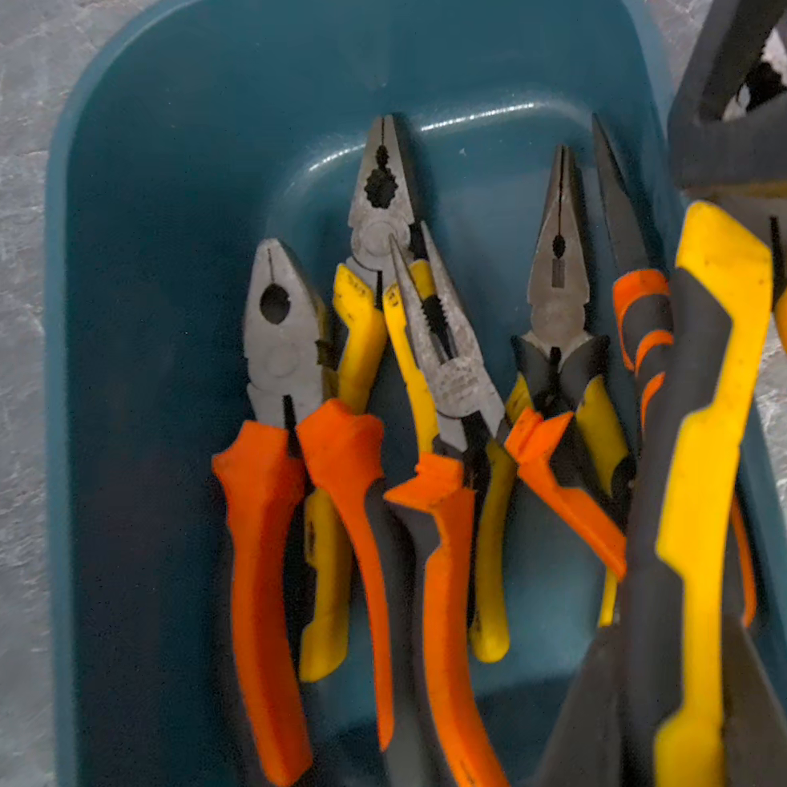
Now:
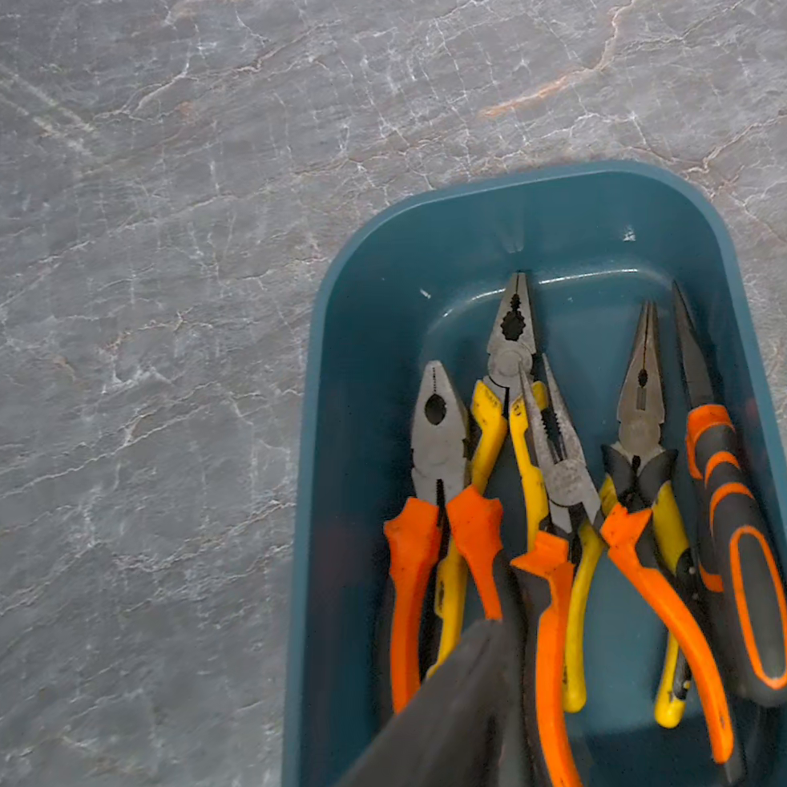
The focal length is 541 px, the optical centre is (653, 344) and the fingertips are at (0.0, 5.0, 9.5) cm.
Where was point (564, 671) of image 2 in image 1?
[473, 618]
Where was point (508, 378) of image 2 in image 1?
[379, 258]
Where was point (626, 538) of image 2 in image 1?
[538, 451]
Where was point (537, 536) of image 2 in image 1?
[426, 459]
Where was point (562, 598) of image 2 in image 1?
[456, 534]
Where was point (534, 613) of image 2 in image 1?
[421, 556]
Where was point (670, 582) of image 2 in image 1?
[599, 502]
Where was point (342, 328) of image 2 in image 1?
[112, 197]
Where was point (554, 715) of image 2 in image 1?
[450, 680]
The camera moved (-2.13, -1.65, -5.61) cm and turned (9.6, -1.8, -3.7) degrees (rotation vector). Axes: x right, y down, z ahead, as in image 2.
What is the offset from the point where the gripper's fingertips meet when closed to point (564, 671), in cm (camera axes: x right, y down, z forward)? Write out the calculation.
In image 1: (473, 618)
Lens distortion: small
Corrected for the turn = (473, 618) rotated by (-9.6, 1.8, 3.7) degrees = (452, 726)
Shift in x = 452 - 564 = -112 px
Pixels from centre = 452 - 653 = -201 px
Depth = (focal length * move right - pixels from centre * move ahead) / shift = (541 * (-2.13) - (-201) * (-5.61)) / (-112) = (-1152.33 - 1127.61) / (-112) = -2279.94 / (-112) = 20.4 cm
Right of the camera ~ -3.4 cm
Down from the camera ~ 11.6 cm
From the fingertips = (right, down, depth) - fingertips = (-3.4, 11.6, 20.4) - (0.0, 5.0, 9.5) = (-3.4, 6.6, 10.9) cm
Is that point where the fingertips would close? no
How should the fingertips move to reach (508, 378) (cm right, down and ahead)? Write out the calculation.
In image 1: (379, 258)
Lens distortion: small
Corrected for the turn = (379, 258) rotated by (-9.6, 1.8, 3.7) degrees = (407, 334)
Shift in x = 407 - 508 = -101 px
Pixels from centre = 407 - 653 = -246 px
Depth = (focal length * move right - pixels from centre * move ahead) / shift = (541 * (-2.13) - (-246) * (-5.61)) / (-101) = (-1152.33 - 1380.06) / (-101) = -2532.39 / (-101) = 25.1 cm
Right of the camera = (x - centre x) * depth / focal length = (508 - 653) * 25.1 / 541 = -6.7 cm
Down from the camera = (y - centre y) * depth / focal length = (378 - 344) * 25.1 / 541 = 1.6 cm
From the fingertips = (right, down, depth) - fingertips = (-6.7, 1.6, 25.1) - (0.0, 5.0, 9.5) = (-6.7, -3.4, 15.6) cm
Is that point where the fingertips would close? no
